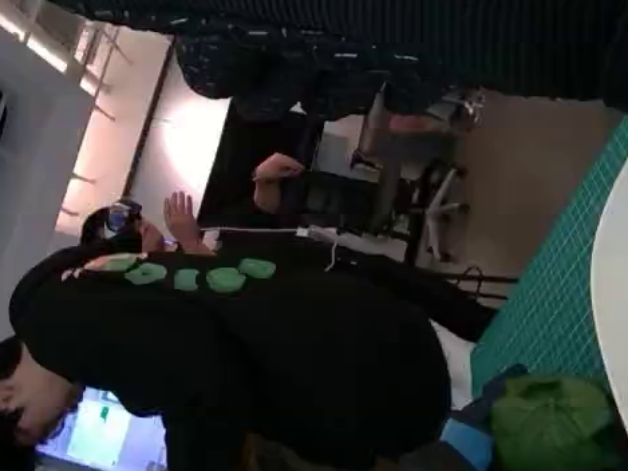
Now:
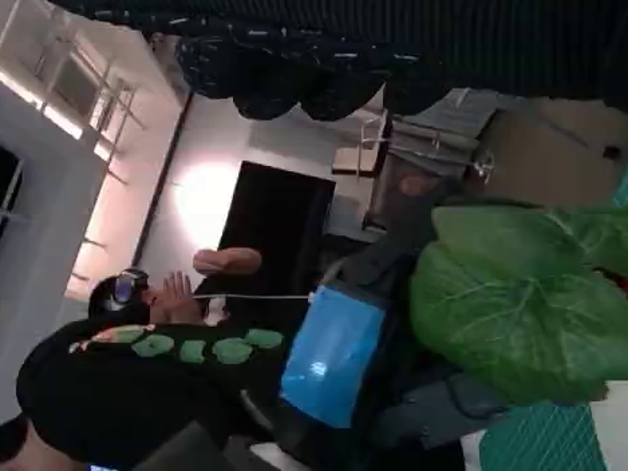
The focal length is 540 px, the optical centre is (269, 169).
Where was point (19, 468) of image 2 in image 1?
[15, 387]
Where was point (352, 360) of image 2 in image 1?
moved
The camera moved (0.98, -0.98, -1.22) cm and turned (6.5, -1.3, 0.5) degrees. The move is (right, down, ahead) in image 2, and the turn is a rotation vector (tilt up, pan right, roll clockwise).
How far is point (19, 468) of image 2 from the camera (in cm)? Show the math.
In image 1: (15, 387)
Lens distortion: small
With the camera's turn undone = (15, 387) rotated by (-6.5, 1.3, -0.5) degrees = (19, 461)
Shift in y = 461 − 468 = -7 px, too small to triangulate
Estimated depth ≈ 70.5 cm
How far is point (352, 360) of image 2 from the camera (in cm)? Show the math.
In image 1: it moved, so can't triangulate
Estimated depth ≈ 17.0 cm
